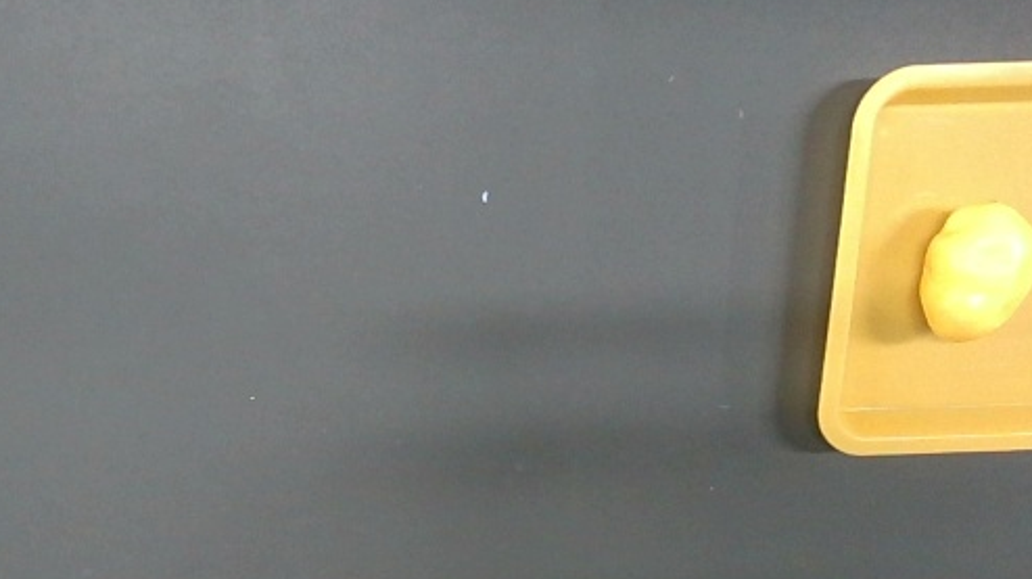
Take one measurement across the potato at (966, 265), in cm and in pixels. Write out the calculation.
Actual span: about 6.6 cm
Edges: (933, 240), (1018, 304)
Span in pixels = sqrt((1018 - 933)^2 + (304 - 240)^2) = 106 px
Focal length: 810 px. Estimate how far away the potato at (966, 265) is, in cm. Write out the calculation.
Distance from the camera = focal length * actual span / span in pixels = 810 * 6.6 / 106 = 50.4 cm
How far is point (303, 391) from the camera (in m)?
0.59
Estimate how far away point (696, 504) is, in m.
0.62
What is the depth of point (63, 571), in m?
0.64
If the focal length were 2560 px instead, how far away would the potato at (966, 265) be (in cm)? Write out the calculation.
Distance from the camera = focal length * actual span / span in pixels = 2560 * 6.6 / 106 = 159.4 cm
